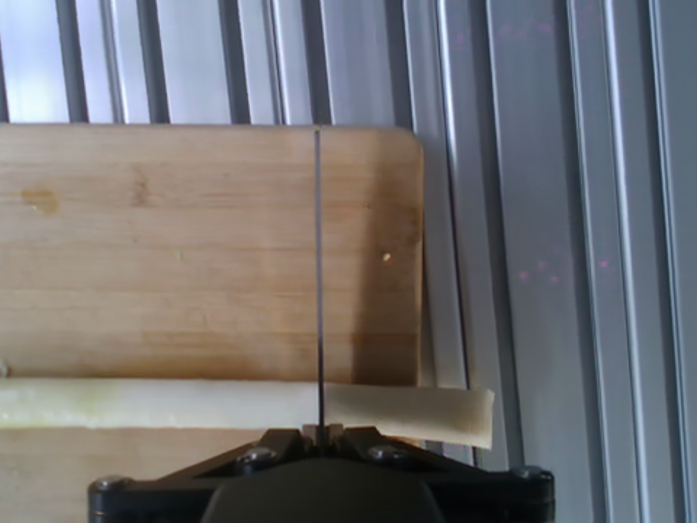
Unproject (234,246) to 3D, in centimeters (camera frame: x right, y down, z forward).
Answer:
(-5.4, -0.7, 30.7)

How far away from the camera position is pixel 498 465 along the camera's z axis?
12.85 inches

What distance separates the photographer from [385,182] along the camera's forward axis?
30.5 centimetres

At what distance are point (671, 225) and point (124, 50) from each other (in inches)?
10.88

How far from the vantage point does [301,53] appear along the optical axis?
31.5 cm

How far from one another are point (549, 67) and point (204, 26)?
0.546 ft

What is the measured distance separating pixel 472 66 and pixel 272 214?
0.119 m

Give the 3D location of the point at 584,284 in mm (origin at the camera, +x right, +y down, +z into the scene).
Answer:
(114, 11, 320)

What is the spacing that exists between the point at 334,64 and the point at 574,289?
6.25 inches

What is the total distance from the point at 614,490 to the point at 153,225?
25.7cm

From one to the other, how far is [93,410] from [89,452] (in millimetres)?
26

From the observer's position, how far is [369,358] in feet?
1.018

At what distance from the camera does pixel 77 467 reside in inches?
12.36

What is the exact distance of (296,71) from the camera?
31.6 cm

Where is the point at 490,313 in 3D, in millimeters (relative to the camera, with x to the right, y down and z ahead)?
(69, 25, 322)

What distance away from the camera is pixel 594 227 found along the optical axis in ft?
1.044

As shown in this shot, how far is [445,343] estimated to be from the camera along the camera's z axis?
1.059ft

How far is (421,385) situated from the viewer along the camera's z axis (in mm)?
324
